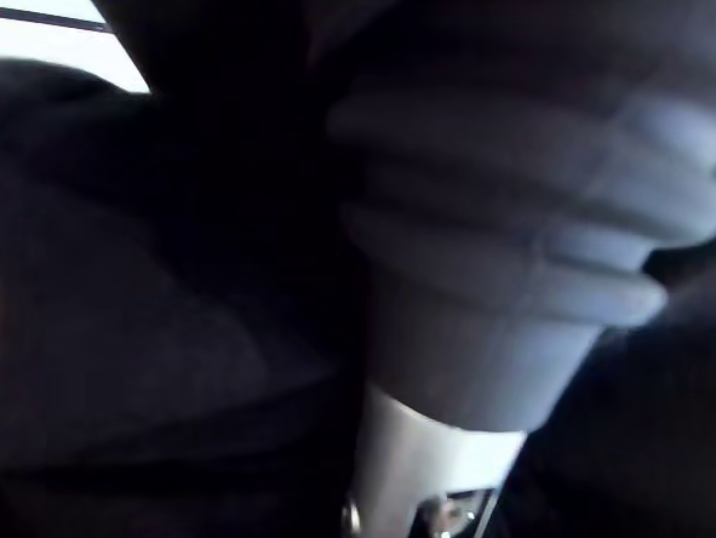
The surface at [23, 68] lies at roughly 10 centimetres from the camera.
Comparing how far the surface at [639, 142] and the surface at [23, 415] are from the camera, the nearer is the surface at [639, 142].
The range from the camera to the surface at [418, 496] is 6 centimetres.
